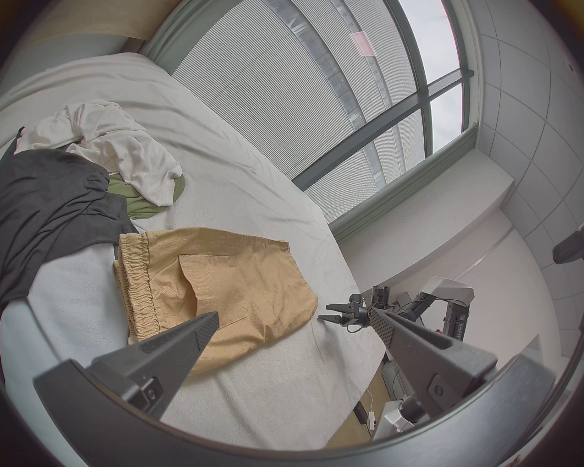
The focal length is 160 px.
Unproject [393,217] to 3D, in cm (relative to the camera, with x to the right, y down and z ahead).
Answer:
(133.7, -20.8, 191.6)

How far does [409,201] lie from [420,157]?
23.16 inches

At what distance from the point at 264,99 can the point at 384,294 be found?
1.290 metres

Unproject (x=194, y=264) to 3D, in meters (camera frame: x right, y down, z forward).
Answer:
(-0.147, 0.048, 0.221)

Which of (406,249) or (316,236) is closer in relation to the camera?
(316,236)

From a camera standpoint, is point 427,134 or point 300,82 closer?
point 300,82

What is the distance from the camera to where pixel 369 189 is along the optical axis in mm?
1792

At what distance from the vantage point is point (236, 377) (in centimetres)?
20.0

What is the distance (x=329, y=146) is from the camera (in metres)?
1.363

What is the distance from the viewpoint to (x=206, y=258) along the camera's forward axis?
255mm

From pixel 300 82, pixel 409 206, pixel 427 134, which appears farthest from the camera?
pixel 409 206

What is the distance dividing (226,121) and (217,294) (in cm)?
119.9

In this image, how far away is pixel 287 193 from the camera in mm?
1005

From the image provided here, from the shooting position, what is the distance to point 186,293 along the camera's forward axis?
18.9 cm

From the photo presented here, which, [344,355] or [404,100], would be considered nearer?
[344,355]

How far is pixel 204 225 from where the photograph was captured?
33.1 cm

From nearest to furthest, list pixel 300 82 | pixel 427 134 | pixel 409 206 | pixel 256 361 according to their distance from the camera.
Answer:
pixel 256 361, pixel 300 82, pixel 427 134, pixel 409 206

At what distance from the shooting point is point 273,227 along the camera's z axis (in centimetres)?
59.1

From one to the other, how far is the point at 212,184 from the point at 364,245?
203.9 centimetres

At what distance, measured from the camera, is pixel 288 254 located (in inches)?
22.28

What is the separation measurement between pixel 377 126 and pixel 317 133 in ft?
1.851

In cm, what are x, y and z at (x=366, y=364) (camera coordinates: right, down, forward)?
(32.3, 57.0, 55.2)

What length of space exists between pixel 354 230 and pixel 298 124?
58.68 inches
